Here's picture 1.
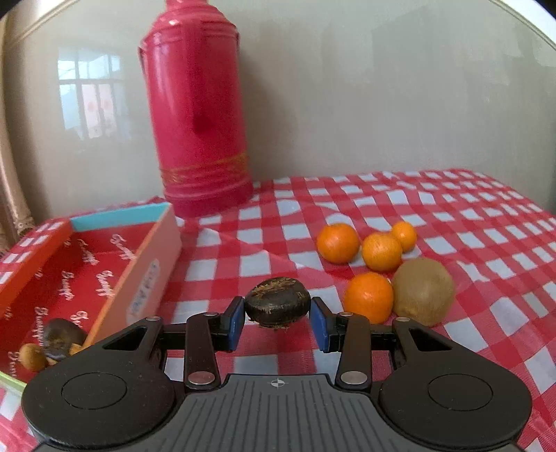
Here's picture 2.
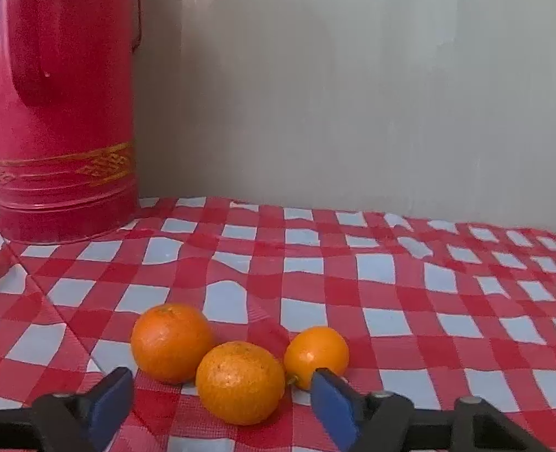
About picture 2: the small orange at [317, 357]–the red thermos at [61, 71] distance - 276 mm
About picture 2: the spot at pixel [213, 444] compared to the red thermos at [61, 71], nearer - the spot at pixel [213, 444]
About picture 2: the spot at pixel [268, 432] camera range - 165 mm
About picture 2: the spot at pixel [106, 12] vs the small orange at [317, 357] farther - the spot at pixel [106, 12]
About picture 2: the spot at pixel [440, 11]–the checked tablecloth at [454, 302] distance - 317 mm
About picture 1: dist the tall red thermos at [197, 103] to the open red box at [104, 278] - 237 mm
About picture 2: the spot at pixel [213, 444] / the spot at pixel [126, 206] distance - 266 mm
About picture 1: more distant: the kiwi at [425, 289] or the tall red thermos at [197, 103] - the tall red thermos
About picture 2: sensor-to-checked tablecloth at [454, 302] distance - 286 mm
